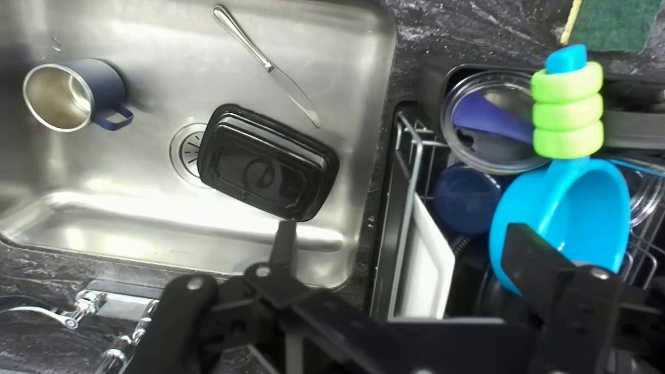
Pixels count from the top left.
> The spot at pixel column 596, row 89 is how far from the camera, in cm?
22.8
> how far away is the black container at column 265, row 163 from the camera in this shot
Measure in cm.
59.1
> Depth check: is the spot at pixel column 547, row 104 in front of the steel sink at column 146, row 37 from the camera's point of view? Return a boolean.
true
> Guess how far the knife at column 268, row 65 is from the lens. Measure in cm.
56.3
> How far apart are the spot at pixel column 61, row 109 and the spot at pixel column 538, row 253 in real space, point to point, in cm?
62.0
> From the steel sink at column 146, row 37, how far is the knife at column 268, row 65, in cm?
18.2
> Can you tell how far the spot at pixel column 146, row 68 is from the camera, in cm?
57.6
